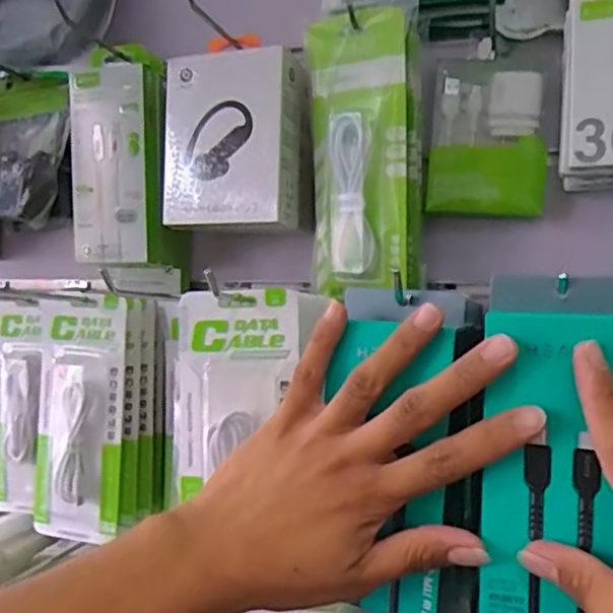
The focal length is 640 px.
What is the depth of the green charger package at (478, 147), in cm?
48.7
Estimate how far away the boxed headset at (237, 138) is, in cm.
50.0
